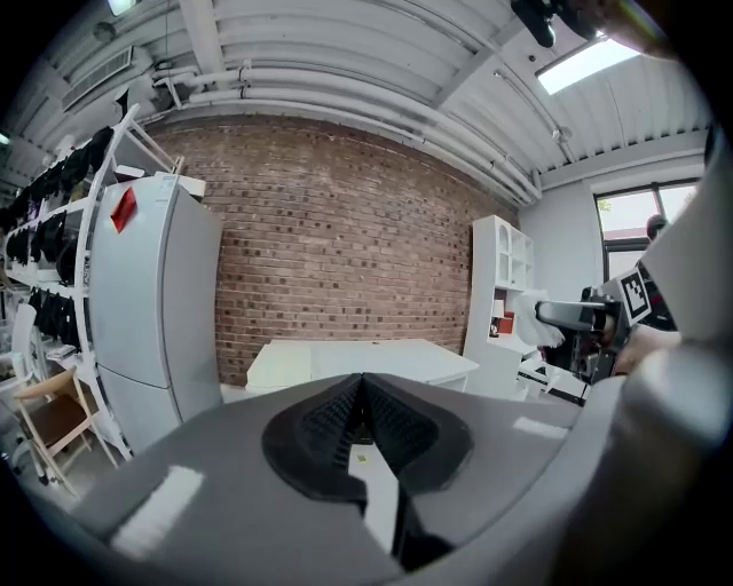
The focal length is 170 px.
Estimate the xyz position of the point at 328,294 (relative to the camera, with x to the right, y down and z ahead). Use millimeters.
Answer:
(-243, 31, 1206)

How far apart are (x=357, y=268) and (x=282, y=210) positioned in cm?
68.5

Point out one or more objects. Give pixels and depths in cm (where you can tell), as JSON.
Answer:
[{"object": "white desk", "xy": [389, 359], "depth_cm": 98.4}, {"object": "grey fridge", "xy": [156, 309]}]

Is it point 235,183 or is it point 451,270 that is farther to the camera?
point 451,270

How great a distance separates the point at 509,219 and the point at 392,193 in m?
2.02

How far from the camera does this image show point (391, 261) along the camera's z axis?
4.449ft

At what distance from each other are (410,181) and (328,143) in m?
0.79

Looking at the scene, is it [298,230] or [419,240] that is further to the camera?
[419,240]

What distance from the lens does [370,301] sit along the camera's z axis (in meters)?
1.31

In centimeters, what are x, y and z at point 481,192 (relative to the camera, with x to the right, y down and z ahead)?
(150.9, -123.9, 176.3)

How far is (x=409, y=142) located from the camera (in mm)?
1373

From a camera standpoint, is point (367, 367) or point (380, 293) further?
point (380, 293)

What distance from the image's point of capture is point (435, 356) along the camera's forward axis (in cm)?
106.5

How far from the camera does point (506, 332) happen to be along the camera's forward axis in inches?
65.64

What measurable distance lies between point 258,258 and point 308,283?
1.259ft

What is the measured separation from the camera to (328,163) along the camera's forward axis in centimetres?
116.2

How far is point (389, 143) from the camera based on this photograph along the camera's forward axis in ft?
4.36

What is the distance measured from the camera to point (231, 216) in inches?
38.13
